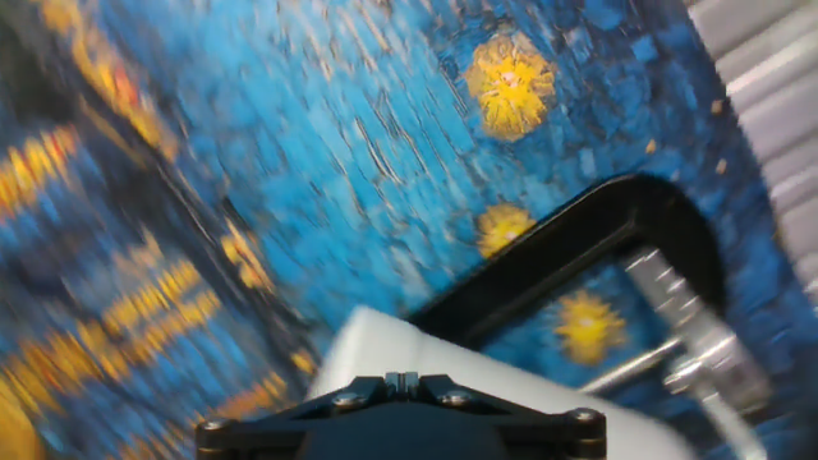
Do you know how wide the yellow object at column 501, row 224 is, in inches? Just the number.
1.4
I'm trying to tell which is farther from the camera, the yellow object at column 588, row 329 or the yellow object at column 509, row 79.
yellow object at column 588, row 329
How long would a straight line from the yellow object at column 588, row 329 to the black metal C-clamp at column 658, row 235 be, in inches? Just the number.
3.3
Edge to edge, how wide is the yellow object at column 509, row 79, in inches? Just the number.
1.9
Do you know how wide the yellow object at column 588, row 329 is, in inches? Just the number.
1.7
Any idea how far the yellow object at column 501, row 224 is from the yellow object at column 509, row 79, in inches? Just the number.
3.8
